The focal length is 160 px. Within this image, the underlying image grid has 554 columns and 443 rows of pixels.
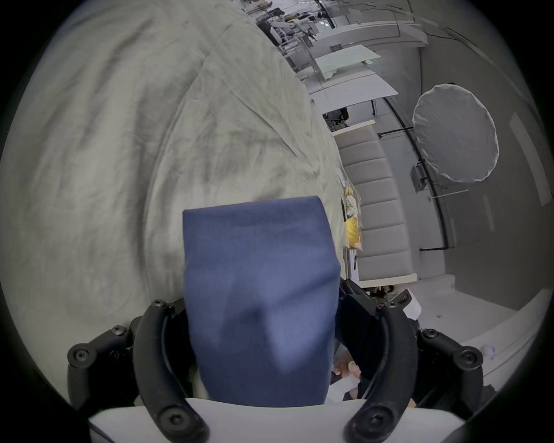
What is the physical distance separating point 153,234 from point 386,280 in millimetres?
1107

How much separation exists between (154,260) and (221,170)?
0.080 m

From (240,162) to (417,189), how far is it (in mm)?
7639

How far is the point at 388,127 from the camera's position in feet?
18.944

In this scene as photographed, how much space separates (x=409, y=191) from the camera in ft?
17.599

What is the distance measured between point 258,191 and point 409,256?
105.5cm

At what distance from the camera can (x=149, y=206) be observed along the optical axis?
0.237ft

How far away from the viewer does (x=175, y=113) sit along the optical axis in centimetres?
8.3

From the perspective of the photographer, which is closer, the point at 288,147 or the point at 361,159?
the point at 288,147

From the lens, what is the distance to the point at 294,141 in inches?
11.23

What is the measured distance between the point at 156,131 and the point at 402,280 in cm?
116.6

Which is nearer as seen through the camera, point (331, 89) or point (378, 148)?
point (378, 148)

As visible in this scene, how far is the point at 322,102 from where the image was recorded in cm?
243.4

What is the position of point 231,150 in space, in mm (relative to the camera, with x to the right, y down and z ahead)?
(-40, -62, 132)

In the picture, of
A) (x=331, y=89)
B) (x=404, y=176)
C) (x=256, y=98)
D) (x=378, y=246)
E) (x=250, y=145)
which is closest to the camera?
(x=250, y=145)

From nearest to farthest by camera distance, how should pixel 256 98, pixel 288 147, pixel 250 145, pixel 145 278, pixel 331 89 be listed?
pixel 145 278 < pixel 250 145 < pixel 256 98 < pixel 288 147 < pixel 331 89

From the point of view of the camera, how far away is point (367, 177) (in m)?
0.982

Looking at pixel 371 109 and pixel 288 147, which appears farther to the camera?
pixel 371 109

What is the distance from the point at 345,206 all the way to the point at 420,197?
23.253 feet

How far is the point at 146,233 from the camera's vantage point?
0.070m

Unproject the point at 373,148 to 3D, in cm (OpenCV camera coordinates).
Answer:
(69.2, -52.8, 97.7)

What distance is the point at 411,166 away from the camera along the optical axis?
517.7 centimetres

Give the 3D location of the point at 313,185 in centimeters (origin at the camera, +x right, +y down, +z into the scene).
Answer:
(7.6, -7.8, 33.7)
